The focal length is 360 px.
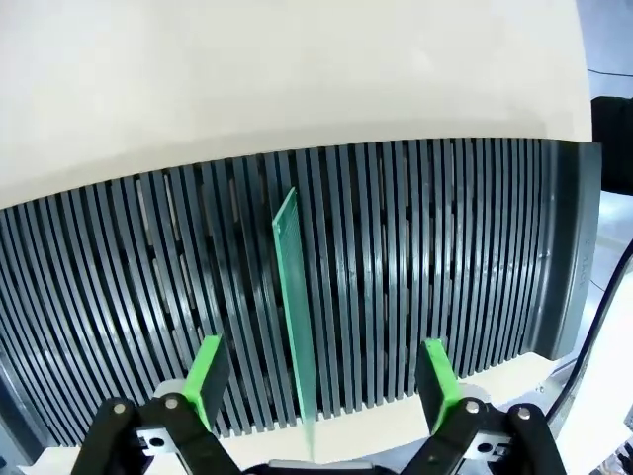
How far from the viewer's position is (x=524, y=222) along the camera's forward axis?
0.726 ft

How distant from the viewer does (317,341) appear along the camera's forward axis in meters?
0.210

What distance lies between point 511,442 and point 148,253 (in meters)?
0.181

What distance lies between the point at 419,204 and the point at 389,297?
59 millimetres

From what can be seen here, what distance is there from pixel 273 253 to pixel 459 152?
12.4 centimetres

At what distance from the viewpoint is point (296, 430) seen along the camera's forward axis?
24.8 centimetres

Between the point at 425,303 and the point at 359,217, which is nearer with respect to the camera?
the point at 359,217

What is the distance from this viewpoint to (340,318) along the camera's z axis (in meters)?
0.207

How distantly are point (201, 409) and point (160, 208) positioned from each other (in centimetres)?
10.6

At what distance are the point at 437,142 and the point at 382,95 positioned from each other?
0.044 m

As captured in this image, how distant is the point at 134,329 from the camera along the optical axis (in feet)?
0.592

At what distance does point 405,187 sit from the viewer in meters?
0.196

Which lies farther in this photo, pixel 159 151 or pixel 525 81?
pixel 525 81

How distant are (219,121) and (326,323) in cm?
13.2

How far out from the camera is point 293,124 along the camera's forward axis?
19.1 centimetres

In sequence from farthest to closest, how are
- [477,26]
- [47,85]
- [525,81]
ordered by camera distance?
[525,81]
[477,26]
[47,85]

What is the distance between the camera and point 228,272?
0.185 metres

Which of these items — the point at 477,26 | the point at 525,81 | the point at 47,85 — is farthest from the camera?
the point at 525,81

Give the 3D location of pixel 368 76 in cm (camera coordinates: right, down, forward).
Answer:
(3.1, -10.1, 19.2)

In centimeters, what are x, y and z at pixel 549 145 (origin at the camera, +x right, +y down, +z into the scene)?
(16.8, -7.3, 20.9)

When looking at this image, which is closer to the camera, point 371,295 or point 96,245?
point 96,245

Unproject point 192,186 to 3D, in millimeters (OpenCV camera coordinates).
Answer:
(-62, -30, 167)

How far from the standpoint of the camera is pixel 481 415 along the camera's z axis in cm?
8.7
